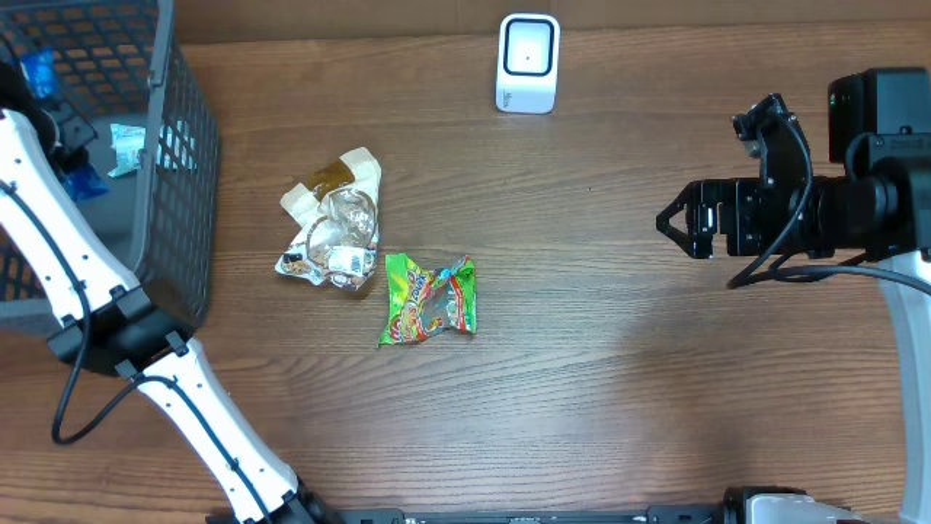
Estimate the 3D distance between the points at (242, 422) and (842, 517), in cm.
56.1
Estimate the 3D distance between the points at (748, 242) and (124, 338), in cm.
57.2
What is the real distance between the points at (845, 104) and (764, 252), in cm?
13.6
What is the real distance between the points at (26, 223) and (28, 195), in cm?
2.3
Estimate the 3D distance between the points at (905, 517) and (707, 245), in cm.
24.7
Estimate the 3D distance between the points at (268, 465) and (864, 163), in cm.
60.1
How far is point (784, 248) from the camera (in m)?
0.56
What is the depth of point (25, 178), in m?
0.55
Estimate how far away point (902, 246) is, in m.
0.41
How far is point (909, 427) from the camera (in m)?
0.42
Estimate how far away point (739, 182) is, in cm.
55.5
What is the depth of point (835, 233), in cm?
50.0
